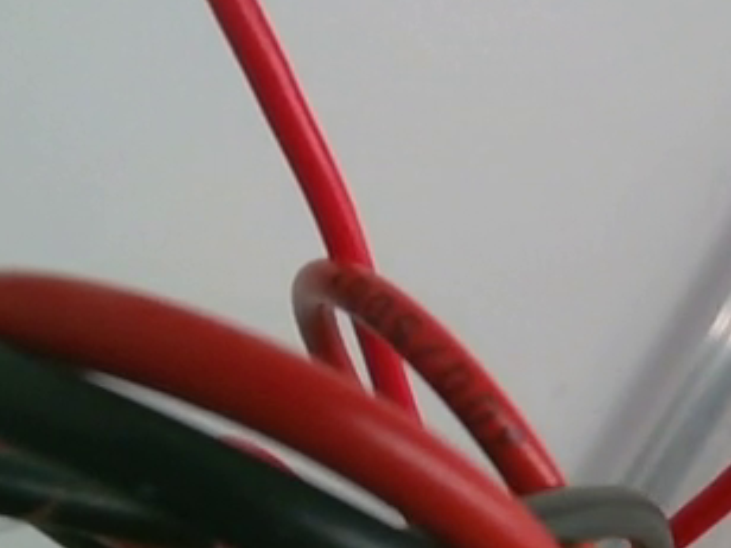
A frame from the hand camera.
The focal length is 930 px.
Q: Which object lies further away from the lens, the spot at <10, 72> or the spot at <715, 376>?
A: spot at <715, 376>
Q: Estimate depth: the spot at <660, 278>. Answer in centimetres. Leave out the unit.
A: 93.5
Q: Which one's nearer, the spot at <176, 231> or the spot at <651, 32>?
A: spot at <176, 231>
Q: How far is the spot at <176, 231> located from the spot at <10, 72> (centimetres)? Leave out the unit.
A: 13.7
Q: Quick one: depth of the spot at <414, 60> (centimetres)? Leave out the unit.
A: 70.2
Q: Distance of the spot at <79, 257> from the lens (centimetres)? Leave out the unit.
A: 61.8
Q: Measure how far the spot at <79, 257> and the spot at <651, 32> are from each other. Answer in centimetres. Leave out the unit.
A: 52.0
